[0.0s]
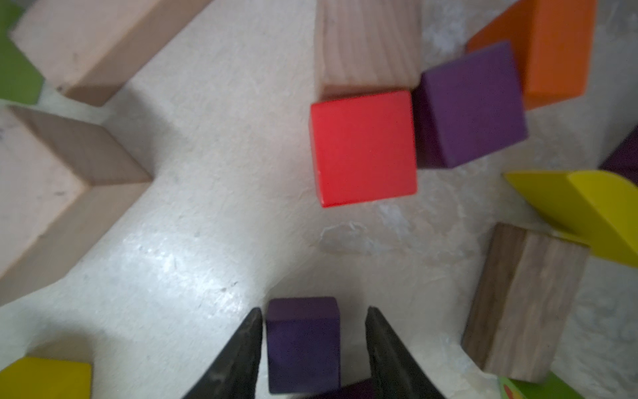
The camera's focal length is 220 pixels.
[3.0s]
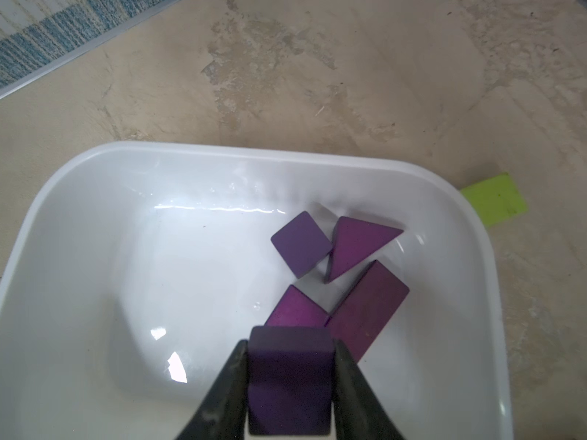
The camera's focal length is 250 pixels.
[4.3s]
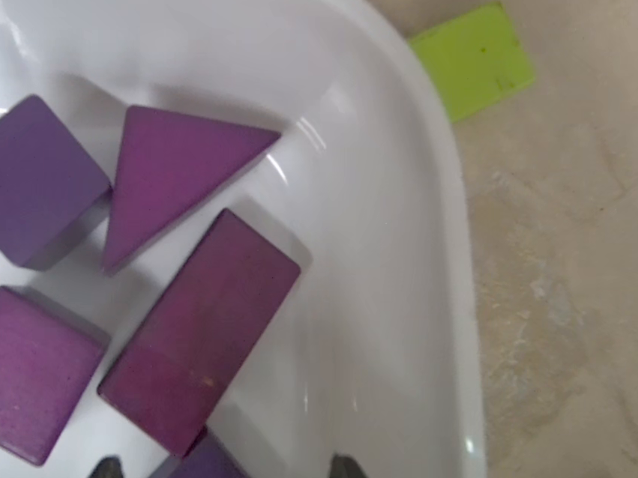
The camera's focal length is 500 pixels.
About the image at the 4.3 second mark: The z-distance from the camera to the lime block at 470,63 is 17.9 centimeters.
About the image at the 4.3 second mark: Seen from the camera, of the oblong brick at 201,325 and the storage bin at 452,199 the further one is the oblong brick.
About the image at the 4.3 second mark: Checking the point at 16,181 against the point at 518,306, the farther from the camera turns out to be the point at 518,306.
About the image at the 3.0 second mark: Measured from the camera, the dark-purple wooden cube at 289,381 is 8.9 centimeters away.
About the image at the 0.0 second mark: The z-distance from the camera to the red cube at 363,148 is 6.8 centimeters.
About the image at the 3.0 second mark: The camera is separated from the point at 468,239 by 12.8 centimeters.
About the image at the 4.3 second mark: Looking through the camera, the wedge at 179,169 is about 12.7 centimeters away.
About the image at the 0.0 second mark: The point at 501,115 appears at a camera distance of 7.0 centimeters.
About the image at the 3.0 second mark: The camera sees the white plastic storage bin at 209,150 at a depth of 13.7 centimeters.
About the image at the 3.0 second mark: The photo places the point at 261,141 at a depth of 21.6 centimeters.
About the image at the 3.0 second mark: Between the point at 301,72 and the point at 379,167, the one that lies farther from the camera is the point at 301,72.
